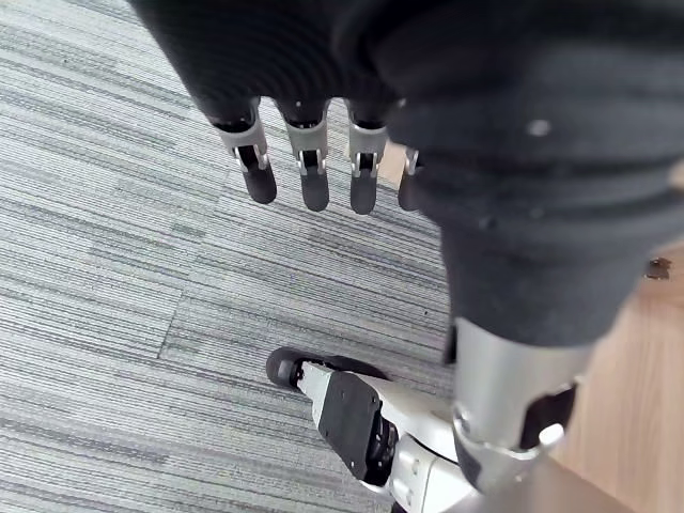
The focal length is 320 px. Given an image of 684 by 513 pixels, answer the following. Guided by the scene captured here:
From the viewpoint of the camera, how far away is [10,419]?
41.6cm

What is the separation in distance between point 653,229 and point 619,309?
19 millimetres

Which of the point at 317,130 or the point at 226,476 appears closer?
the point at 317,130

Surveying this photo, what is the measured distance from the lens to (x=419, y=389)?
52.8 cm

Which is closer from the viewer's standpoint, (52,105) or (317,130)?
(317,130)

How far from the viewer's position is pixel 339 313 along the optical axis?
526 mm

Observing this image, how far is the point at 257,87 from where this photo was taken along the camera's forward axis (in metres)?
0.071

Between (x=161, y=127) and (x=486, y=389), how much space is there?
62.2cm

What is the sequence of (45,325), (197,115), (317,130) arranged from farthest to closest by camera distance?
1. (197,115)
2. (45,325)
3. (317,130)

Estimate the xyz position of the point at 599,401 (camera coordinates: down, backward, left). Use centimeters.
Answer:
(21.5, -51.6, -39.0)

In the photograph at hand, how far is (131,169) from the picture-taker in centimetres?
50.4

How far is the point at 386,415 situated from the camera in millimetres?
242

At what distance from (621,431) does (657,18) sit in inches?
26.81

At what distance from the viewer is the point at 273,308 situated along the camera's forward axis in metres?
0.508

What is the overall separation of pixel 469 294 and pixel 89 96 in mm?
683

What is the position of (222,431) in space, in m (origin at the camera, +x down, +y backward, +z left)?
(0.236, -0.463, 0.185)

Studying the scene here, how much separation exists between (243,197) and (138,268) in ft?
0.616

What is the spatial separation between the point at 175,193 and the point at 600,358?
73.1 cm

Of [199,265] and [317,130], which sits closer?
[317,130]

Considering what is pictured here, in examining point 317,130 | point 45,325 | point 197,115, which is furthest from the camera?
point 197,115

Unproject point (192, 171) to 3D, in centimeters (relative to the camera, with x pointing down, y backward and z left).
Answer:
(-15.1, -52.4, 25.7)

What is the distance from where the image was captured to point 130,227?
489mm

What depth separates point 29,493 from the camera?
40.6cm
